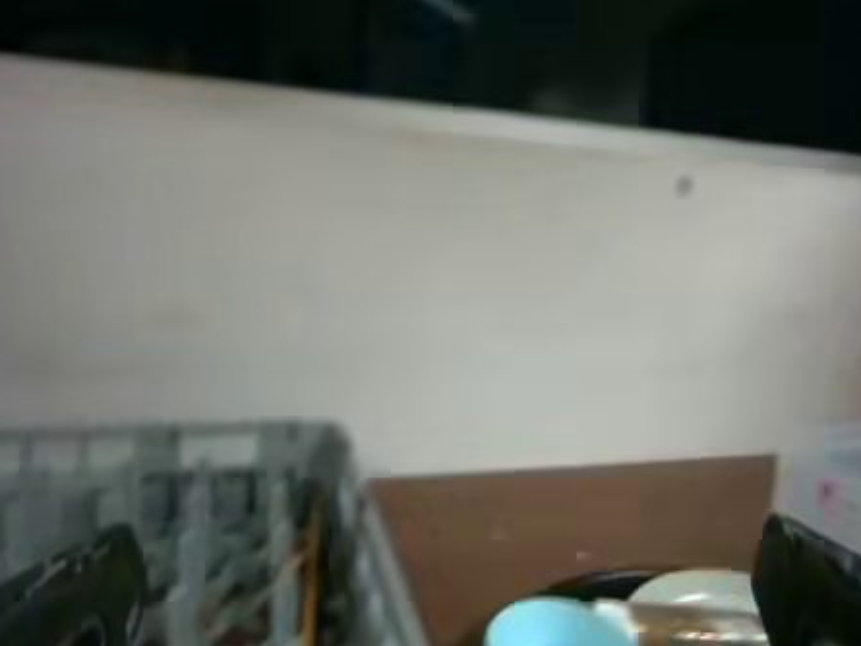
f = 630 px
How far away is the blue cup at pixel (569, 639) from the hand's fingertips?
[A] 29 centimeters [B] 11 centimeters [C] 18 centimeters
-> A
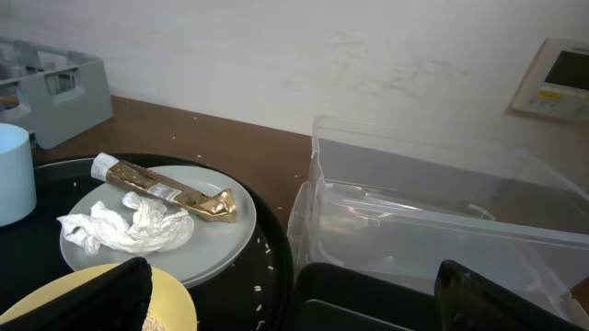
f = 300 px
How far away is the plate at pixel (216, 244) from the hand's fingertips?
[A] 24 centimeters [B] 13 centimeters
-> A
